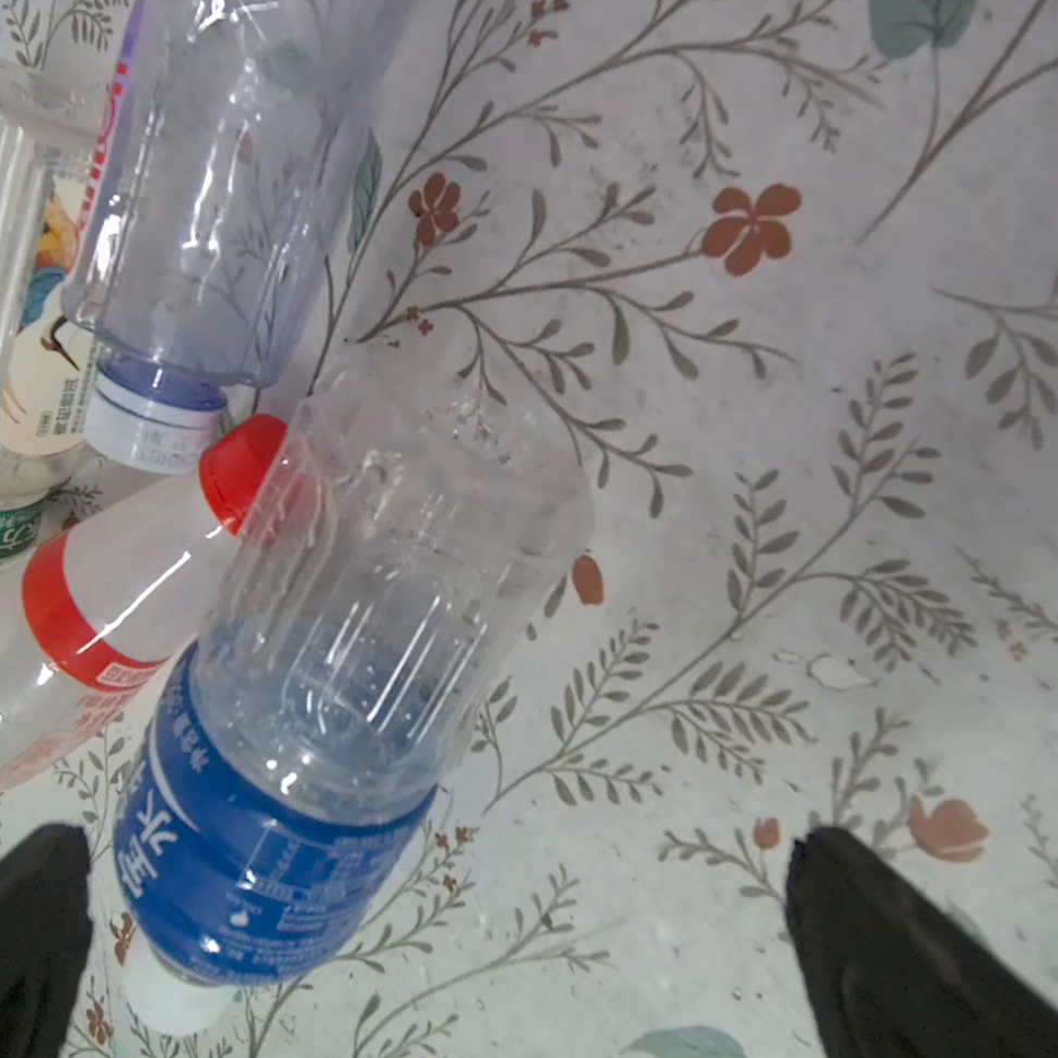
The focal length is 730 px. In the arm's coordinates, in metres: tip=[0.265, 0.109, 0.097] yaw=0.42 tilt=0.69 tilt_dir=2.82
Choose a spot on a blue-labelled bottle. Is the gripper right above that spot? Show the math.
Blue-labelled bottle: pixel (384, 574)
Going straight down, the gripper lands at: (633, 679)
Offset right in the picture ≈ -0.030 m
Offset up in the picture ≈ 0.028 m
Picture right, in the arm's axes = (cos(yaw), sin(yaw)) = (cos(0.42), sin(0.42)) = (0.913, 0.408)
Picture up, in the arm's axes = (-sin(yaw), cos(yaw)) = (-0.408, 0.913)
Move = offset right · picture right + offset up · picture up = -0.030 · (0.913, 0.408) + 0.028 · (-0.408, 0.913) = (-0.039, 0.013) m
New position = tip + move = (0.265, 0.109) + (-0.039, 0.013) = (0.226, 0.122) m
Length of the move = √((-0.039)² + 0.013²) = 0.041 m
Lined up (within 0.02 m)? 0.041 ≥ 0.02, so no
